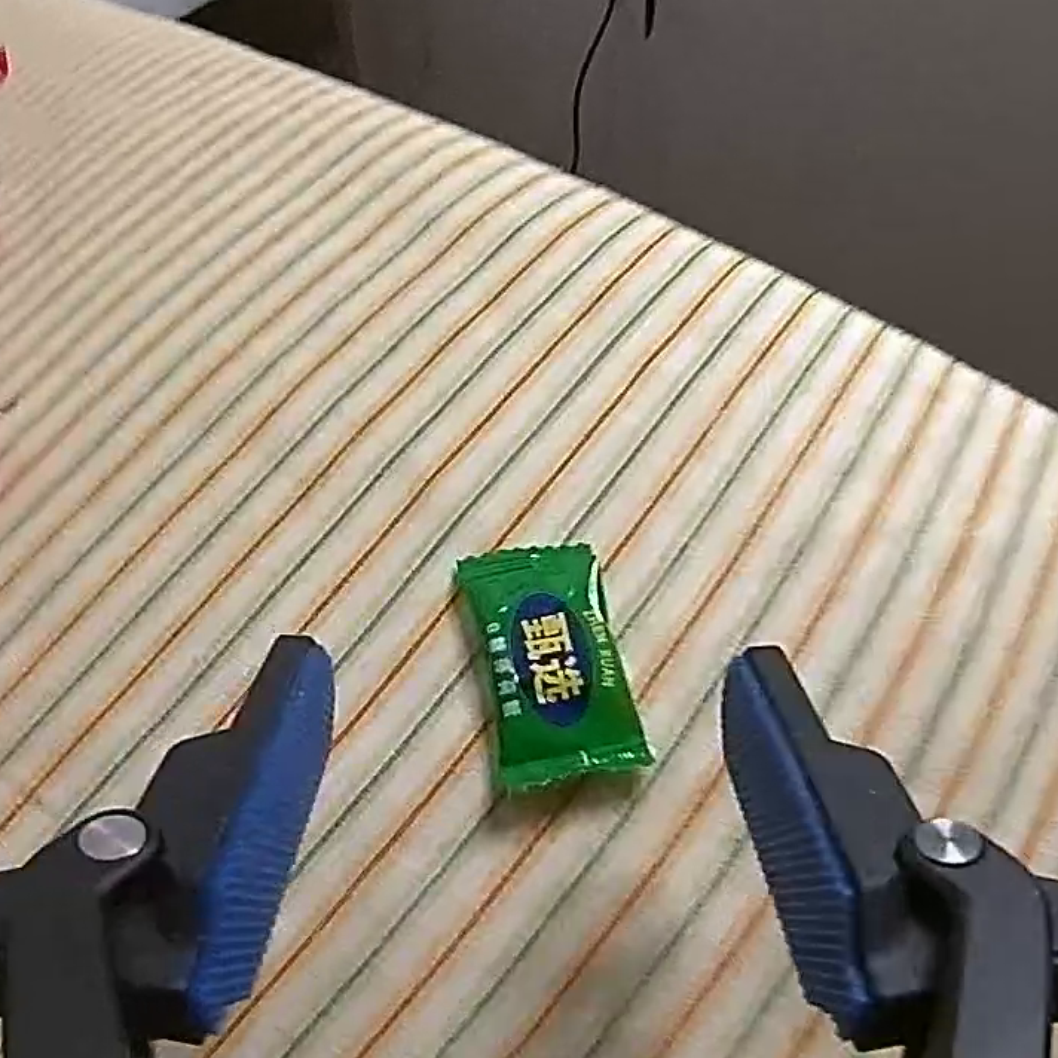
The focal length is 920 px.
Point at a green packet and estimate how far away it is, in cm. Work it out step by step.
Pixel: (550, 661)
Edges: (485, 676), (616, 649)
Size in the image = √((616 - 485)² + (676 - 649)²) = 134 px
Real size ≈ 2.3 cm
Depth = focal length × real size / size in the image = 920 × 2.3 / 134 = 15.8 cm
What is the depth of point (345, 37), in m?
0.728
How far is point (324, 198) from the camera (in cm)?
23.1
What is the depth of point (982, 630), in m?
0.156
